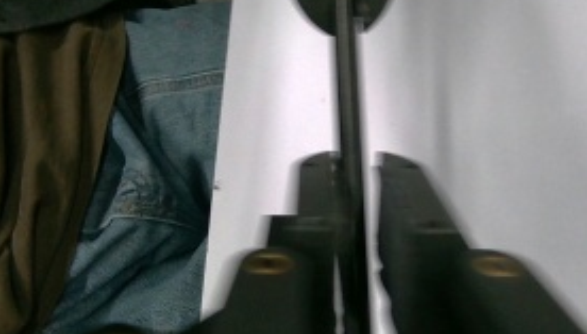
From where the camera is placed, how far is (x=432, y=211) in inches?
3.30

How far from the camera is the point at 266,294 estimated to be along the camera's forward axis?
0.067 m

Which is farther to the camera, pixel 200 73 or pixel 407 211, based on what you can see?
pixel 200 73

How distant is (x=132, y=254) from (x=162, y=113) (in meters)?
0.097

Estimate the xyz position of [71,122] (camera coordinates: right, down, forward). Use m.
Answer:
(-0.134, -0.027, 0.282)

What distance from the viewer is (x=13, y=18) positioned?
0.293 m

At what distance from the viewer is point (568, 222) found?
0.565 feet

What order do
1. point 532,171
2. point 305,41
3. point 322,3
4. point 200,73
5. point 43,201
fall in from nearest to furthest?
point 322,3 < point 532,171 < point 305,41 < point 43,201 < point 200,73

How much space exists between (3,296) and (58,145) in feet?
0.279

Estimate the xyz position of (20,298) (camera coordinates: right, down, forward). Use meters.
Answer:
(-0.144, 0.069, 0.249)

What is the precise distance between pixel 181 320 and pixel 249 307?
0.763 ft

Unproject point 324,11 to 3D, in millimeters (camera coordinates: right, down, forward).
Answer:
(6, -29, 84)

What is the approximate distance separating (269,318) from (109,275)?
9.92 inches

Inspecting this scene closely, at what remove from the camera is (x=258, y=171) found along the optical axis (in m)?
0.196

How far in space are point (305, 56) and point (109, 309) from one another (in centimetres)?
19.7

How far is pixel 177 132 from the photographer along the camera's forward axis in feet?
1.065

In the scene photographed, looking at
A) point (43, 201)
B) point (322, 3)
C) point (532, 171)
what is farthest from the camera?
point (43, 201)

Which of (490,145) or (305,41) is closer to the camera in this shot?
(490,145)

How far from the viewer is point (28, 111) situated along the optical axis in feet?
0.884

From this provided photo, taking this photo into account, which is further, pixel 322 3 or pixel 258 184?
pixel 258 184

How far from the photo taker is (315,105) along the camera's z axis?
0.202m

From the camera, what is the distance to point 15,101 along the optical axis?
27.2 cm

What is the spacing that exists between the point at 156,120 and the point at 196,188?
5.6cm
